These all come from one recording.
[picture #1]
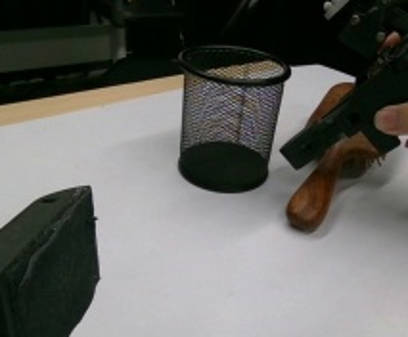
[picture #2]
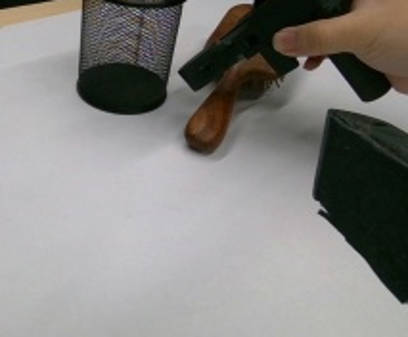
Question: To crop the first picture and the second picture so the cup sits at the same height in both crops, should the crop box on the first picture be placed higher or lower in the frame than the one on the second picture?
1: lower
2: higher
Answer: 1: lower

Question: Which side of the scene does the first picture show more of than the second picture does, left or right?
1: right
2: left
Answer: 2: left

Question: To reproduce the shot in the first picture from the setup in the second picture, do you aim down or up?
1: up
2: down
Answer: 1: up

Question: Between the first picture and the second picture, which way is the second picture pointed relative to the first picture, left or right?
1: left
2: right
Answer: 2: right

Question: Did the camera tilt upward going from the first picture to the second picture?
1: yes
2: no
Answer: 2: no

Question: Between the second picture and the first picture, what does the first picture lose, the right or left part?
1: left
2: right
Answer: 2: right

